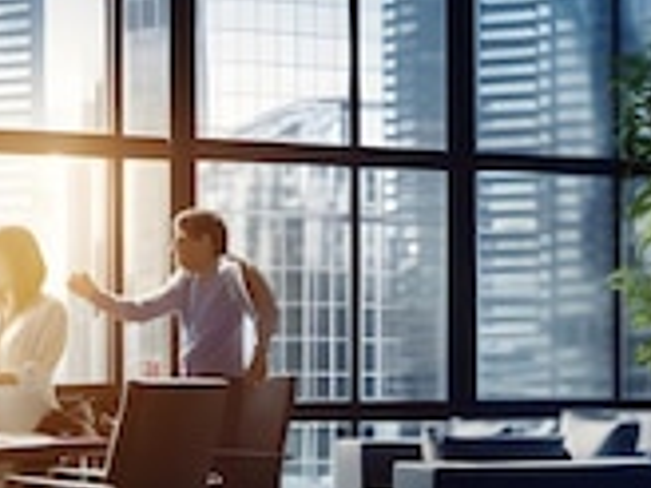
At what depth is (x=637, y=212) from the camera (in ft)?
19.8

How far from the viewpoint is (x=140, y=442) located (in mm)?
4425

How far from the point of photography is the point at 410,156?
10198 mm

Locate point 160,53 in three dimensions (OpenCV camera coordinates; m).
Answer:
(-0.89, -1.04, 9.56)

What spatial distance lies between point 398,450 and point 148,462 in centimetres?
481

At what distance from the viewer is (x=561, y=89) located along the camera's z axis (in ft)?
35.1

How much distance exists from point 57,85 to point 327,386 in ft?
7.41

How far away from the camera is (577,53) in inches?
424

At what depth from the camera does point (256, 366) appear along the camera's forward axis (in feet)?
21.7

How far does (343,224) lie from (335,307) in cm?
47

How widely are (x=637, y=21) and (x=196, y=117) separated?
9.51 feet

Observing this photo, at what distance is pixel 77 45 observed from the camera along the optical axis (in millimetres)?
9405

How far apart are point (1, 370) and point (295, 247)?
416 cm

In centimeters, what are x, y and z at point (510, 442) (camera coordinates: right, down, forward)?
(91, 100, 914)

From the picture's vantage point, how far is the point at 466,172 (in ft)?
34.1

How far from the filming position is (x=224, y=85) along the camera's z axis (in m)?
9.78

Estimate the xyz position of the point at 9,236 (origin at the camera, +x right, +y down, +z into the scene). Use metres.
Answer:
(-1.08, -0.03, 6.00)

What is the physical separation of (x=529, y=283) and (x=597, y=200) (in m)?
0.69
